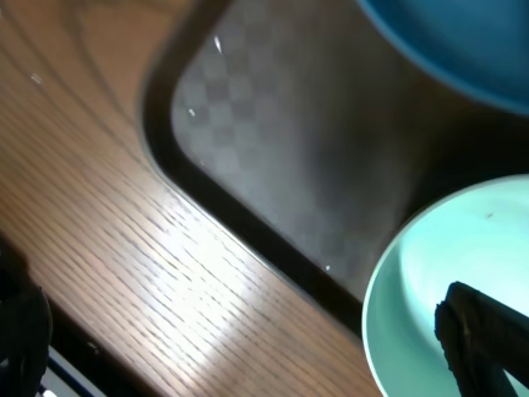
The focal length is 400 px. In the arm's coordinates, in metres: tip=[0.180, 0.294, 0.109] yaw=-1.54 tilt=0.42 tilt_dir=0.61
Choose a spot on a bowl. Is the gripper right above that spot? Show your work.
Bowl: pixel (525, 237)
Spot straight below the gripper: (291, 223)
Error right in the picture ≈ 0.108 m
Error up in the picture ≈ 0.000 m
Picture right, in the arm's axes = (cos(yaw), sin(yaw)) = (cos(-1.54), sin(-1.54)) = (0.031, -1.000)
Picture up, in the arm's axes = (-sin(yaw), cos(yaw)) = (1.000, 0.031)
Move = error right × picture right + error up × picture up = 0.108 × (0.031, -1.000) + 0.000 × (1.000, 0.031) = (0.003, -0.108) m
Goal = tip + move = (0.180, 0.294) + (0.003, -0.108) = (0.183, 0.186) m
Length of the move = √(0.003² + (-0.108)²) = 0.108 m
Lined up (within 0.02 m)? 0.108 ≥ 0.02, so no
